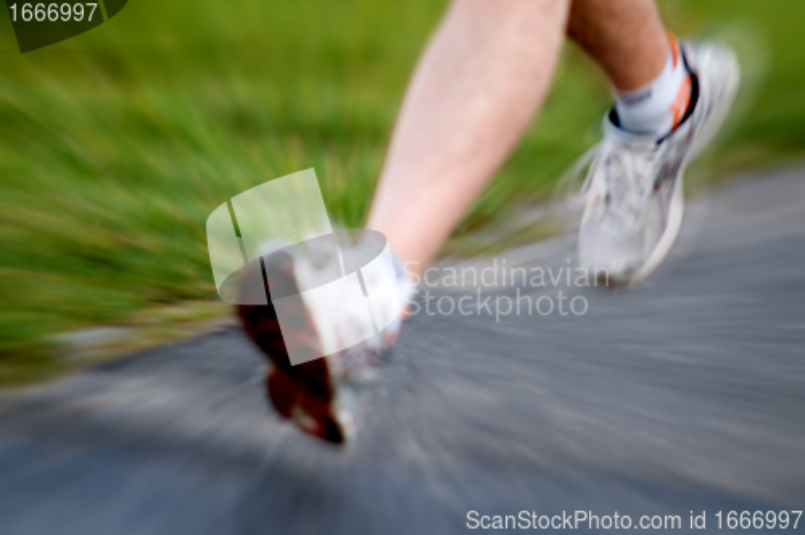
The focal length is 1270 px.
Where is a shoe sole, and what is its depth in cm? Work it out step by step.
Pixel: (285, 376)
Edges: (255, 269), (326, 440)
Size in pixels = √((326 - 255)² + (440 - 269)²) = 185 px
Actual size ≈ 15.0 cm
Distance from the camera = focal length × actual size / size in pixels = 1270 × 15.0 / 185 = 103.0 cm
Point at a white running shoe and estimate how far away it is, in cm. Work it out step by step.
Pixel: (649, 178)
Edges: (594, 277), (723, 45)
Size in pixels = √((723 - 594)² + (277 - 45)²) = 265 px
Actual size ≈ 29.2 cm
Distance from the camera = focal length × actual size / size in pixels = 1270 × 29.2 / 265 = 139.9 cm
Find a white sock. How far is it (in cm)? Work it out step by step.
Pixel: (657, 99)
Edges: (628, 131), (685, 66)
Size in pixels = √((685 - 628)² + (131 - 66)²) = 86 px
Actual size ≈ 8.9 cm
Distance from the camera = focal length × actual size / size in pixels = 1270 × 8.9 / 86 = 131.4 cm
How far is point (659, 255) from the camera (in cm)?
139.4
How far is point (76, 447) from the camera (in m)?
1.10
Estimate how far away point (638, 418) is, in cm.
113.8
